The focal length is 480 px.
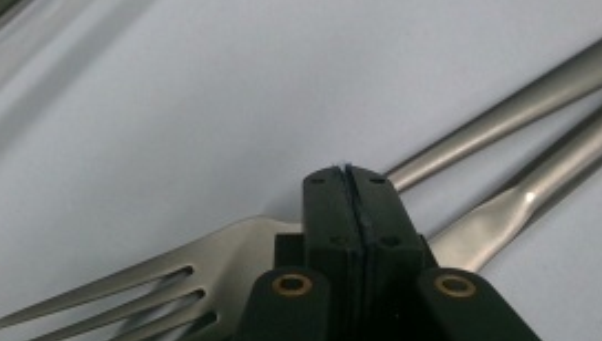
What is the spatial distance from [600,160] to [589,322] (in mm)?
41

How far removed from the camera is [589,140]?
12.1cm

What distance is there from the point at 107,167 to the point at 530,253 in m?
0.104

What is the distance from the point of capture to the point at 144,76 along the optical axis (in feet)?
0.431

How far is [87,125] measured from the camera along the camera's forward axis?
125 millimetres

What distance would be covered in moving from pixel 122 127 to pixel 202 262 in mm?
43

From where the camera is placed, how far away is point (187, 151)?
122mm

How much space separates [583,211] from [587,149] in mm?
16

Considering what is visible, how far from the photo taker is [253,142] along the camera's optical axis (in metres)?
0.123

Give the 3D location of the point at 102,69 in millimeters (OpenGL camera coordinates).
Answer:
(-55, 28, -132)

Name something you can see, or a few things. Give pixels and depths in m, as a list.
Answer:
- fork (162, 295): 0.105 m

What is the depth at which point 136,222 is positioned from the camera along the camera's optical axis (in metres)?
0.115

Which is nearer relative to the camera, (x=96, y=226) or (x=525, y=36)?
(x=96, y=226)

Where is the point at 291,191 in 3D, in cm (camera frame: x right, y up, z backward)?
(-0.2, -0.5, -11.8)

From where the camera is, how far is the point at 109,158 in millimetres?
121

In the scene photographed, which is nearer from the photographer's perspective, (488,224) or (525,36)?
(488,224)

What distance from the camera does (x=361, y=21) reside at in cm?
13.8
